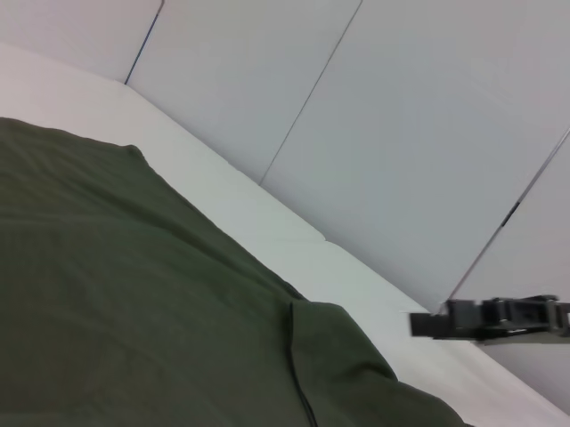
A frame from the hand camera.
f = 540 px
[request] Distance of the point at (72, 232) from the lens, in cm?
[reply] 44.2 centimeters.
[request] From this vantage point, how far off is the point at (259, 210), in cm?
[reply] 82.4 centimeters.
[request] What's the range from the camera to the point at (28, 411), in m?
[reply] 0.263 meters.
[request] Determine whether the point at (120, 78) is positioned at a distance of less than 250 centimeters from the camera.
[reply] Yes.
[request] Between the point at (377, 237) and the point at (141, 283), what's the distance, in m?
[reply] 0.549 meters.
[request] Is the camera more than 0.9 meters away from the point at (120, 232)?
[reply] No.
